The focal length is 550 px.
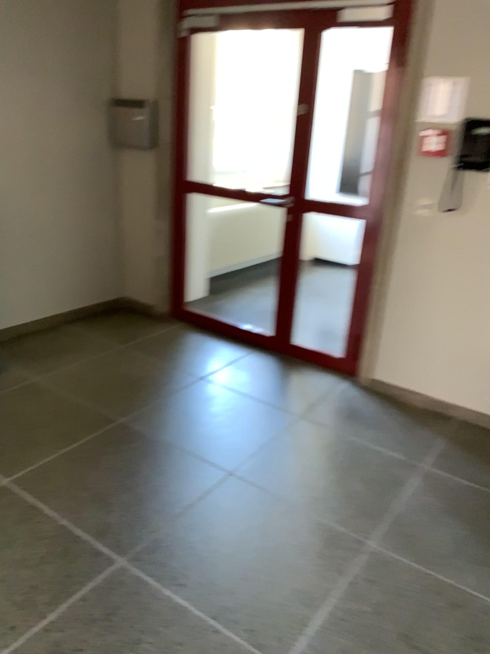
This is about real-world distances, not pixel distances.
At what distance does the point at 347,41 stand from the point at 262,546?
2.69 metres

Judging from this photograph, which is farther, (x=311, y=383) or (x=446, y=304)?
(x=311, y=383)

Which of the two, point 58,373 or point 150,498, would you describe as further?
point 58,373

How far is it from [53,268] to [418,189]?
2587mm

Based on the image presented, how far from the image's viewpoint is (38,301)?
3990 millimetres

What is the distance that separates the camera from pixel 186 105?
3.94 metres

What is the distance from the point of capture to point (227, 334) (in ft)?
13.5

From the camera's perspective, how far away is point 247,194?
3.79m

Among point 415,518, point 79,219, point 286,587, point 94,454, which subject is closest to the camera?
point 286,587

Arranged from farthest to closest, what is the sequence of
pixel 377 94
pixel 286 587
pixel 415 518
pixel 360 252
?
pixel 360 252, pixel 377 94, pixel 415 518, pixel 286 587

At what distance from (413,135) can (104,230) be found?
247cm

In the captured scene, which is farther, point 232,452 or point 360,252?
point 360,252

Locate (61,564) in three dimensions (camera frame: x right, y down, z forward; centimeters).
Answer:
(-65, 87, 195)

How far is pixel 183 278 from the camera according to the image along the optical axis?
4.61 metres

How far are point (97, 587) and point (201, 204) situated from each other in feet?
10.4

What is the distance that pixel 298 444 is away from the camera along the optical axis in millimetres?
2793

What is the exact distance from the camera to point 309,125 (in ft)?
11.0

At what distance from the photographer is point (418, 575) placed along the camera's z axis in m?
2.02

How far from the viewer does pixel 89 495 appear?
2.30m

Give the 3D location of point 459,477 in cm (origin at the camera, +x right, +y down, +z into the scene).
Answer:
(102, 75, 259)

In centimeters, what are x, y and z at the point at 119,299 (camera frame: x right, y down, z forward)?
(-102, -17, 450)

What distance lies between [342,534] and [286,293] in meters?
1.82

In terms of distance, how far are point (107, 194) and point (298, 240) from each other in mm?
1675
